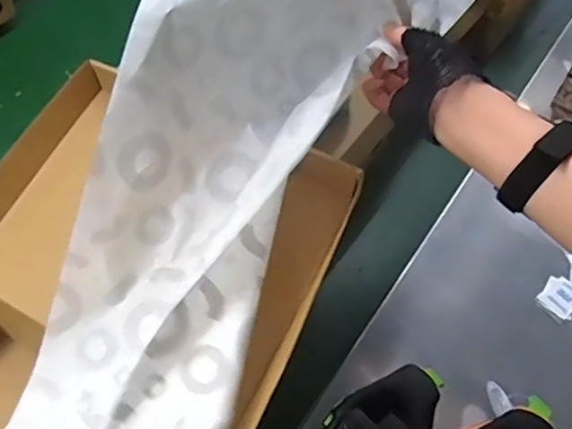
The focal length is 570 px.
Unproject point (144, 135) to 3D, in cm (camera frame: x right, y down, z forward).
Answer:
(-11.3, -6.2, 44.8)

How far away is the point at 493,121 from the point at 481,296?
284 mm

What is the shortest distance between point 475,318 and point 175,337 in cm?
37.1

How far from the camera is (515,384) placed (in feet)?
2.015

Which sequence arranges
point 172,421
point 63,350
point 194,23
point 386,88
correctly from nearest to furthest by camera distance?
point 172,421
point 194,23
point 63,350
point 386,88

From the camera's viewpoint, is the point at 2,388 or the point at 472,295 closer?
the point at 2,388

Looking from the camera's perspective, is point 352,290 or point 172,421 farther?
point 352,290

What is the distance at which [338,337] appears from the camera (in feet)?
2.272

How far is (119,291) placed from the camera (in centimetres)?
48.9

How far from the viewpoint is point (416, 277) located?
25.89 inches

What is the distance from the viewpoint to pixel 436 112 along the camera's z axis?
1.444 ft

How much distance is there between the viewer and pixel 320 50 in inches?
20.12

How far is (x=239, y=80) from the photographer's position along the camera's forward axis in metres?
0.481

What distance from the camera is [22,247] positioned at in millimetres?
518

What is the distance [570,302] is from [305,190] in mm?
319

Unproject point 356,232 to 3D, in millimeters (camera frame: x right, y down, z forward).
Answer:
(83, 21, 683)

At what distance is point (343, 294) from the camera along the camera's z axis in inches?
27.23

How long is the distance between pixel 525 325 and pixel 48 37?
2.528 feet

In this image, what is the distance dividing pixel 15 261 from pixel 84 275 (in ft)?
0.313

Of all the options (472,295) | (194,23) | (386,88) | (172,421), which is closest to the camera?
(172,421)

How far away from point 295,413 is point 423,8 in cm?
46.6

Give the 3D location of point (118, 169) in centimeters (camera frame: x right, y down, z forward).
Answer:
(-13.3, -3.6, 44.6)

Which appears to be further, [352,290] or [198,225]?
[352,290]
